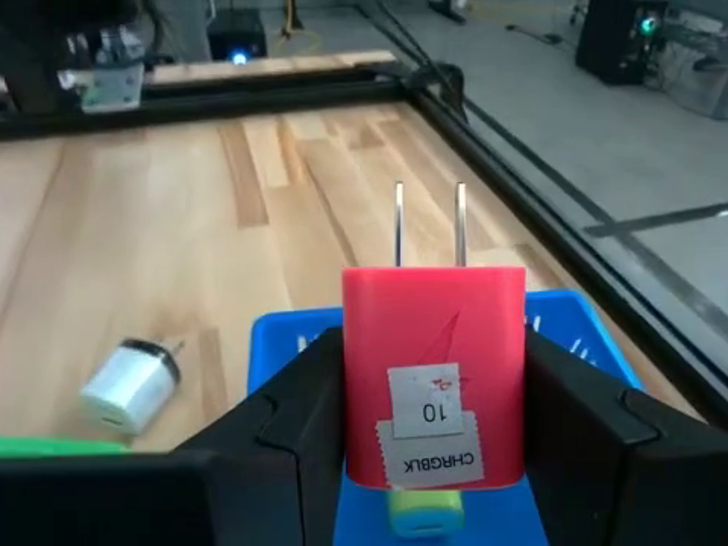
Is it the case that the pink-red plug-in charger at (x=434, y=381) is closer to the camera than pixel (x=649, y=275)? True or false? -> true
